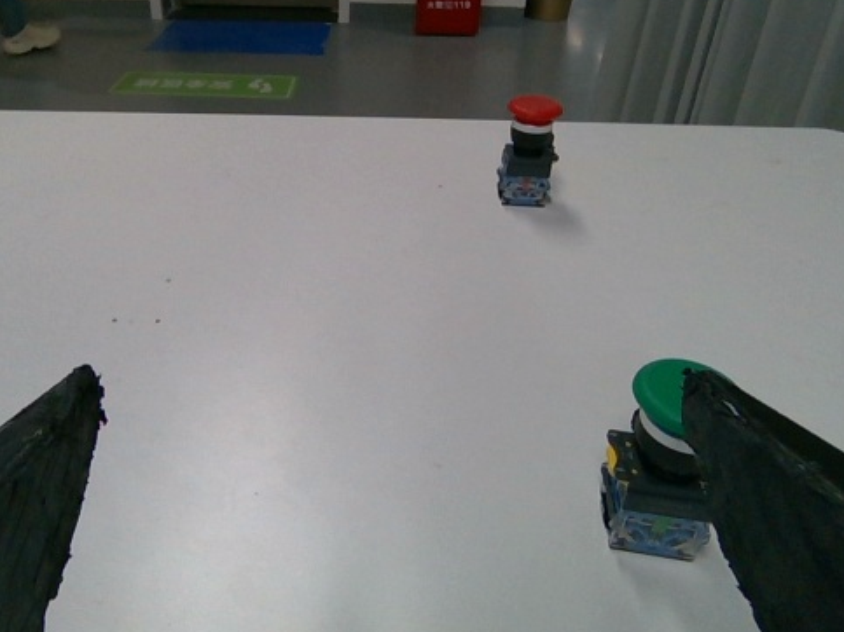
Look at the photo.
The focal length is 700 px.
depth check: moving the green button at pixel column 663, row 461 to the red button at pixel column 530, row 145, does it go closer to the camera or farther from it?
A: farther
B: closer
A
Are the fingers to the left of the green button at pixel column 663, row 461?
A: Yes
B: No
A
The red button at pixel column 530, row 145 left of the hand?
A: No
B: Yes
A
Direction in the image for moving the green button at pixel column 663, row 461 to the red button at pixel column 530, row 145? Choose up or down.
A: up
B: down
A
